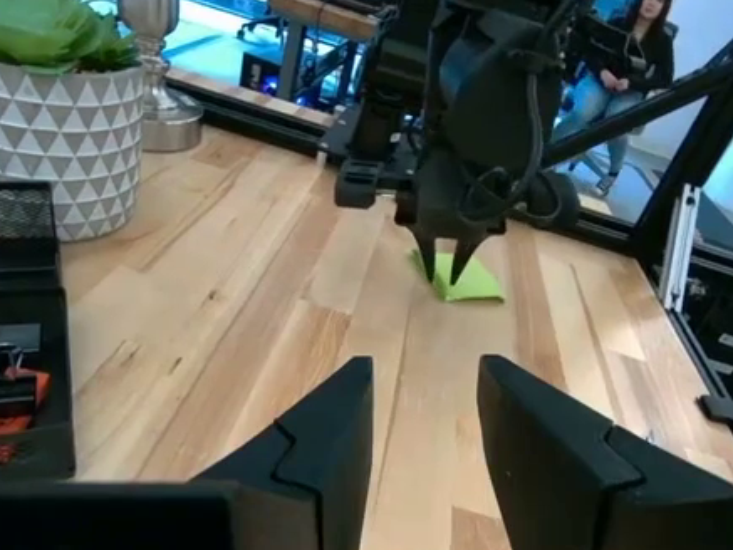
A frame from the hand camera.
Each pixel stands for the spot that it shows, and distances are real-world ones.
the spot at pixel x=317, y=379 to the spot at pixel x=400, y=433 dist: 6.5cm
distance camera to the spot at pixel x=317, y=379: 36.0cm
true distance the spot at pixel x=270, y=411 to the spot at pixel x=383, y=74: 40.8cm
the spot at pixel x=400, y=433 depth: 33.8cm
the spot at pixel x=524, y=10 camera depth: 32.3cm
which farther the spot at pixel x=383, y=74 vs the spot at pixel x=660, y=451: the spot at pixel x=383, y=74
